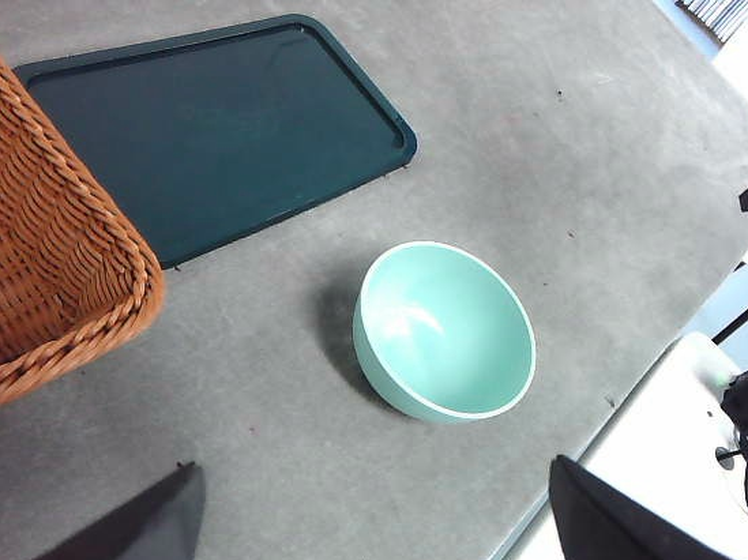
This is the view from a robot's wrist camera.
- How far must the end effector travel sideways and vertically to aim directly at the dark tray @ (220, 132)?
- 11.3 cm to the left, then 4.7 cm up
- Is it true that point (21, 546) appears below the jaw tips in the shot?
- yes
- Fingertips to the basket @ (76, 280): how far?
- 25.8 cm
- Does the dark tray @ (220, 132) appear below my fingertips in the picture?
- no
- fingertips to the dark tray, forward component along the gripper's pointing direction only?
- 35.1 cm
